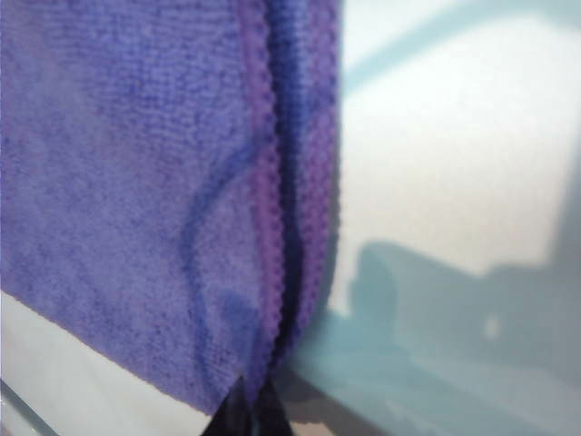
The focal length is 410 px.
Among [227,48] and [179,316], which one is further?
[179,316]

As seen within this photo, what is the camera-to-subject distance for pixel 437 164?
0.230ft

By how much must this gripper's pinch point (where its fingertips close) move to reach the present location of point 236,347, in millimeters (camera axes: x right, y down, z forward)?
(-6, -5, 6)

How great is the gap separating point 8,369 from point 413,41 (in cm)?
35.5

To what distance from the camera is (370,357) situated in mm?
95

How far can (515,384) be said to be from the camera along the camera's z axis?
0.077 meters

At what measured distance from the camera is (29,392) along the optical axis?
11.34 inches

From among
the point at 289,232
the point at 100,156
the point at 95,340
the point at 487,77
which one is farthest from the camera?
the point at 95,340

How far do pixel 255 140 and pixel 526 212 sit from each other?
0.157ft

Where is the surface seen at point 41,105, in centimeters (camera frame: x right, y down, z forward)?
(-7.1, -3.1, 11.6)

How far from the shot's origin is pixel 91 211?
12.1 cm

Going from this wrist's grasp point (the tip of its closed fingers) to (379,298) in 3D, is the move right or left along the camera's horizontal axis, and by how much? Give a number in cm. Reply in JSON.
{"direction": "right", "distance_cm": 2.7}

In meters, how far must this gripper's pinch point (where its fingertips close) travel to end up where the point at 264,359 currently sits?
0.007

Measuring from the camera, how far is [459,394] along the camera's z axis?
8.4 cm

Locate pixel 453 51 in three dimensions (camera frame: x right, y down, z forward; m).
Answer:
(0.024, -0.025, 0.062)

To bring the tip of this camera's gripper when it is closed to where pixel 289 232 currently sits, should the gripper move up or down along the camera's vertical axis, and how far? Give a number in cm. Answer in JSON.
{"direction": "up", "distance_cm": 3.4}

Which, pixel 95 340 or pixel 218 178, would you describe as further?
pixel 95 340

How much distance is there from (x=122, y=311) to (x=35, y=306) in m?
0.054

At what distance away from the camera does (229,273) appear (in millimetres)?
95

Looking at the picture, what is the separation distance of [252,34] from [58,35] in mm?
55

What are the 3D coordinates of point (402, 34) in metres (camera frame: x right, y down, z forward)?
(0.017, -0.029, 0.066)

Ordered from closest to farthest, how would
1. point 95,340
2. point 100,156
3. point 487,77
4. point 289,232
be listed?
point 487,77
point 289,232
point 100,156
point 95,340

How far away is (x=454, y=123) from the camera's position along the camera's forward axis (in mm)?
66

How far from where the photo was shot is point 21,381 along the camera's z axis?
0.955 ft

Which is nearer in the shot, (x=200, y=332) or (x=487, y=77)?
(x=487, y=77)

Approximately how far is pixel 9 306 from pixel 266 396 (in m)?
0.226
